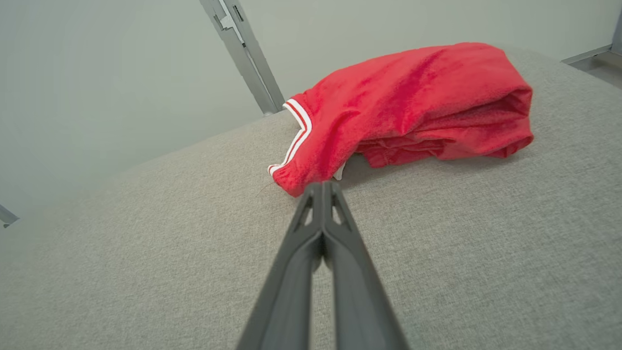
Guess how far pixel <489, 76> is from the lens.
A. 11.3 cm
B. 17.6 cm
B
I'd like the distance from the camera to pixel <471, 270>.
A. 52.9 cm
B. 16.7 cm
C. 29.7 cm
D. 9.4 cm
B
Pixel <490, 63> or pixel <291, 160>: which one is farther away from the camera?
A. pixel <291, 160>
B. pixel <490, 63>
A
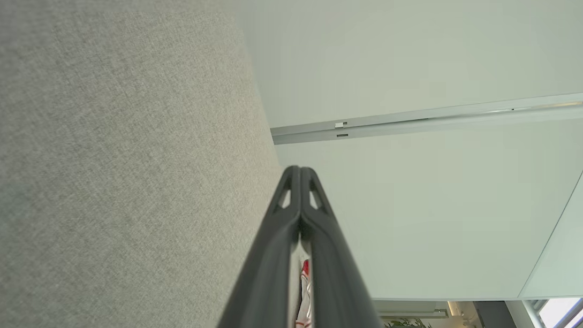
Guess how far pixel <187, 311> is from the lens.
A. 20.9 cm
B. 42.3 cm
A
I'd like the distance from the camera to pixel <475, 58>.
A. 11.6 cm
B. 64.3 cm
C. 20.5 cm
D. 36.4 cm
B
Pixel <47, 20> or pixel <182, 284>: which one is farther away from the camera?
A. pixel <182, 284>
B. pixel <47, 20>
A
